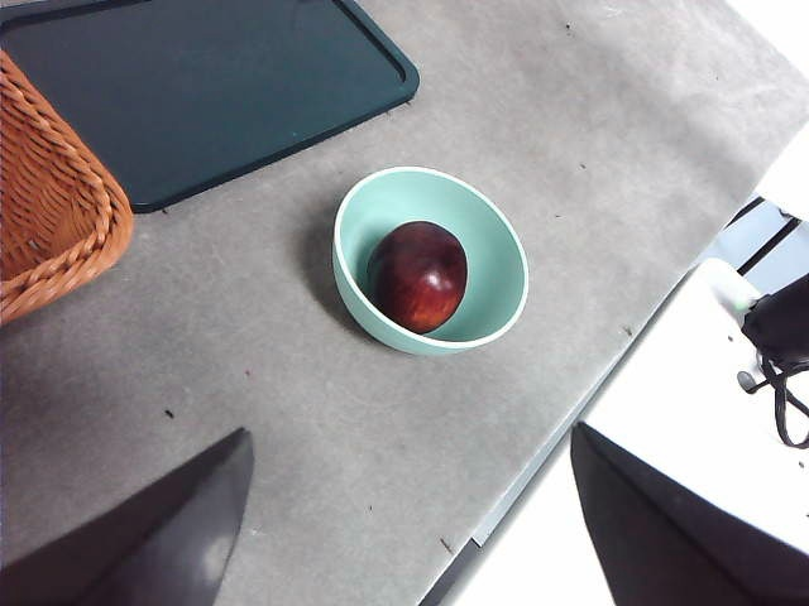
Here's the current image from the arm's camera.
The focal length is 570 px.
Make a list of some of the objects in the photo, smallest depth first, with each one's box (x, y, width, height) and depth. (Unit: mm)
1. brown wicker basket: [0, 50, 133, 274], 273 mm
2. dark red plum: [368, 221, 100, 112], 320 mm
3. mint green bowl: [332, 167, 196, 188], 355 mm
4. dark green tray: [0, 0, 418, 212], 373 mm

